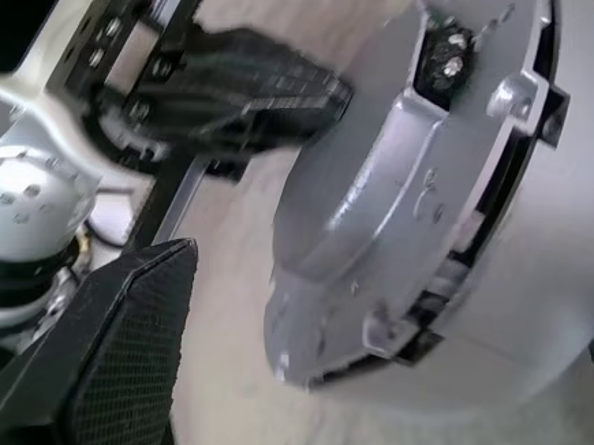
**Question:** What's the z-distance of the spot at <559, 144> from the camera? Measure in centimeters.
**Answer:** Roughly 7.3 cm

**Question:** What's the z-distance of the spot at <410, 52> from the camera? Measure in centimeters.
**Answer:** Roughly 9.7 cm

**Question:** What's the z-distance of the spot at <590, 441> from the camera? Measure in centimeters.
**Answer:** Roughly 9.2 cm

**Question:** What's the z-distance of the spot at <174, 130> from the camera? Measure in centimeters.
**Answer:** Roughly 14.4 cm

